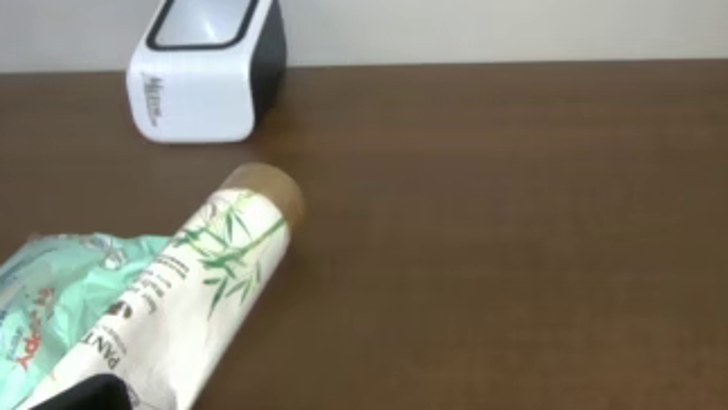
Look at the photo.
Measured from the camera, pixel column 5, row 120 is 63.5 cm away.
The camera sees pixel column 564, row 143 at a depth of 48.3 cm.
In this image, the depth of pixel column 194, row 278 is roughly 32.1 cm.
